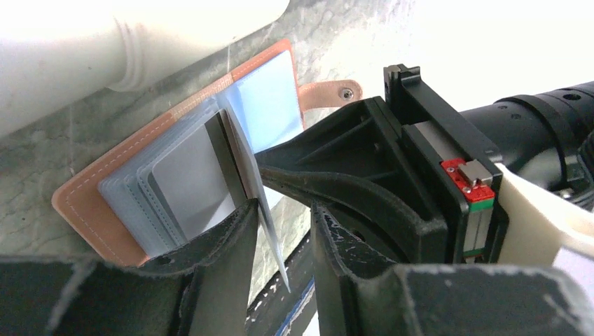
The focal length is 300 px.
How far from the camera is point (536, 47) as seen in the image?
487 millimetres

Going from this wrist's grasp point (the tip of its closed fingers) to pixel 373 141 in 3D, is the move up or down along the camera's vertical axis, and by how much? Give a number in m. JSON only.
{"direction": "up", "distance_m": 0.032}

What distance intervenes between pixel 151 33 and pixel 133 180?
0.073m

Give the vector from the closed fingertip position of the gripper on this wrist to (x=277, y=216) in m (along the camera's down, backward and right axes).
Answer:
(0.020, -0.096, -0.009)

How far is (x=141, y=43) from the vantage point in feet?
0.208

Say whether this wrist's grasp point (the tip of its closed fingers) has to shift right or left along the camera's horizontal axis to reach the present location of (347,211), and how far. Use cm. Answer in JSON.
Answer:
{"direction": "right", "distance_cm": 3.0}

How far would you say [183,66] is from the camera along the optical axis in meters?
0.081

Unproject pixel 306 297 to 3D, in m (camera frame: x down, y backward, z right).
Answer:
(0.136, -0.323, 0.011)

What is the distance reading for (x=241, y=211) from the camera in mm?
122

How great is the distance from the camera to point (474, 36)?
526 millimetres

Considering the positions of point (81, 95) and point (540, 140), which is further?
point (540, 140)

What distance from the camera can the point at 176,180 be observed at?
137mm

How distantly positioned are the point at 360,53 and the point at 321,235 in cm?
28.3

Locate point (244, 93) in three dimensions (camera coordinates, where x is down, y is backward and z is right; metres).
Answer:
(-0.046, -0.182, -0.031)

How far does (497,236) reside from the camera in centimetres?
9.6

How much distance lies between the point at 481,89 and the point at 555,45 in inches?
4.57

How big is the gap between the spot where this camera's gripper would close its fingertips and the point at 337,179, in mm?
31

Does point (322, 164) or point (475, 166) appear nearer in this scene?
point (475, 166)

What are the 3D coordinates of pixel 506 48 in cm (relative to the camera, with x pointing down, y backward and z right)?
(-20.7, -50.9, 35.8)

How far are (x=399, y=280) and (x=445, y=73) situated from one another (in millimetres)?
643

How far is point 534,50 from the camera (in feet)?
1.610

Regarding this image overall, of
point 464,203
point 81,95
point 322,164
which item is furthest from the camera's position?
point 322,164

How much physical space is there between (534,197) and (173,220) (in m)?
0.137

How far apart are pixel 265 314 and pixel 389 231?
18.6 centimetres

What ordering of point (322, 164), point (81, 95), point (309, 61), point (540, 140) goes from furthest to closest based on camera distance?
point (309, 61) → point (322, 164) → point (540, 140) → point (81, 95)

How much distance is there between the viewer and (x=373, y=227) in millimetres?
132
